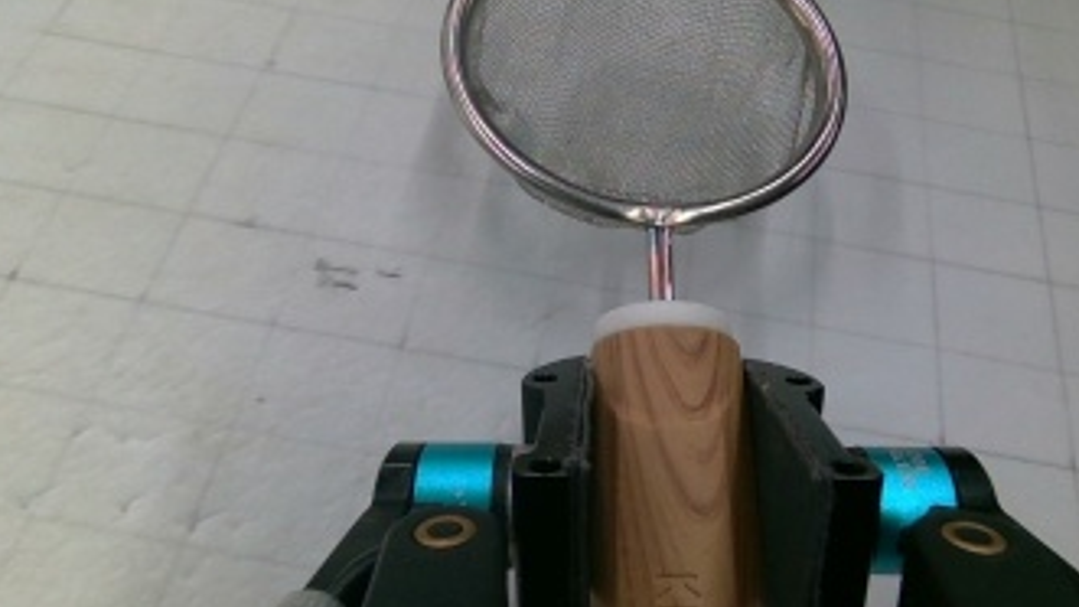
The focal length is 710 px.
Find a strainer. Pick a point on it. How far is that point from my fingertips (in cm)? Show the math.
Where the fingertips would meet: pixel (661, 423), depth ≈ 11.2 cm
Strainer: pixel (650, 102), depth ≈ 11.5 cm
Forward = object depth − fingertip depth = 11.5 − 11.2 = 0.3 cm
Right of the fingertips ≈ -0.1 cm
Down from the fingertips ≈ -5.2 cm
Total distance = √(forward² + right² + down²) = √(0.3² + (-0.1)² + (-5.2)²) = 5.2 cm
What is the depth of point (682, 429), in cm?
7.9
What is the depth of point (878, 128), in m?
0.154
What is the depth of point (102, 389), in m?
0.117
